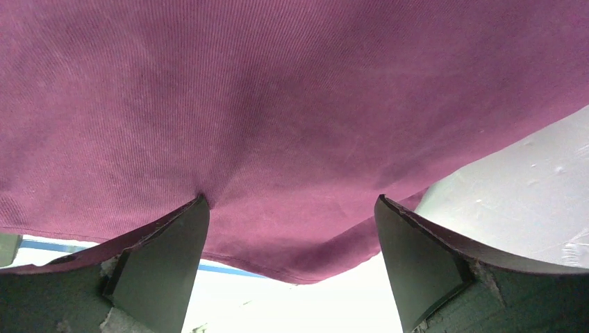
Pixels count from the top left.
What's the approach distance from the fingertips to the purple cloth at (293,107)? Tell me briefly.

Around 0.2 inches to go.

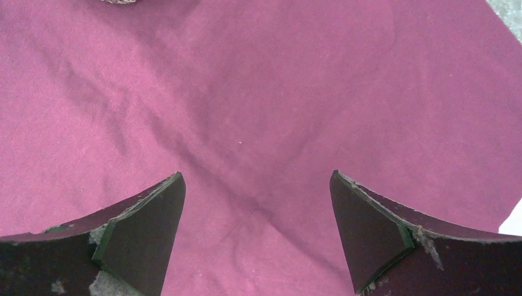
What's the approach distance from the fingertips to the cloth at (256,94)? Tell me briefly.

Around 4.1 inches to go.

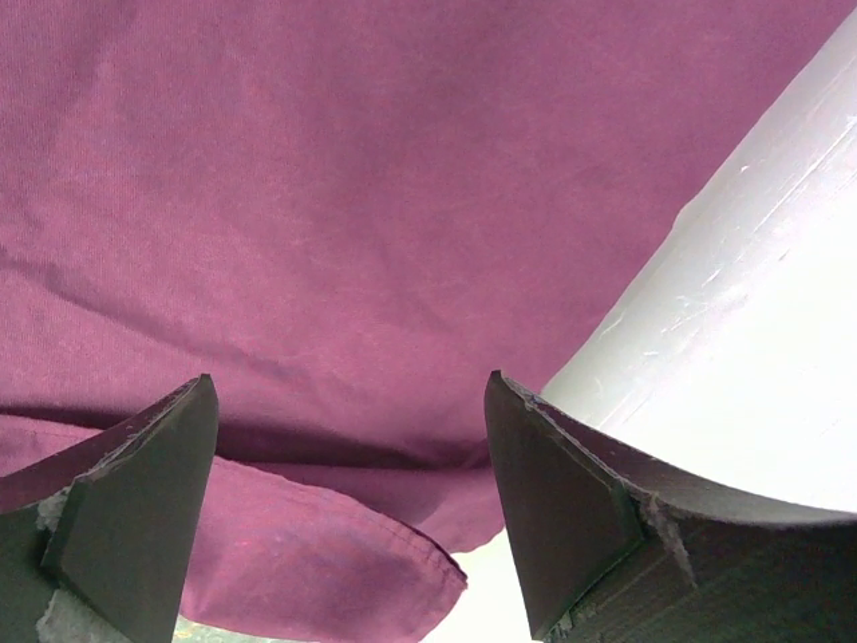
What's the approach distance from the fingertips to the purple cloth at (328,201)? Tell me briefly.

Around 3.2 inches to go.

